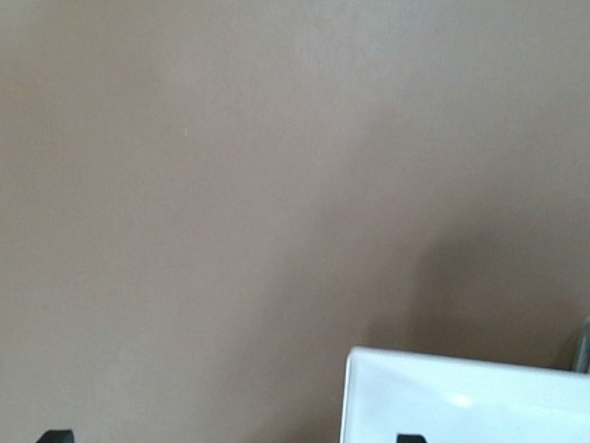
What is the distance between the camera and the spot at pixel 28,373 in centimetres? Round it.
Maybe 49 cm.
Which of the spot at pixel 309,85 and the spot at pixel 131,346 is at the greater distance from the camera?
My answer is the spot at pixel 131,346.
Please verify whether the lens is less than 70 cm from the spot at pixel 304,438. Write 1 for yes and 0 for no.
1
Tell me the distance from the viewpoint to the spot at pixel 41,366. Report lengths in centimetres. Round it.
Close to 49 cm.
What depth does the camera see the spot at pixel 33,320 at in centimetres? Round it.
Around 48 cm.
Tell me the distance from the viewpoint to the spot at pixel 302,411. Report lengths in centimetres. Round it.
Its depth is about 46 cm.
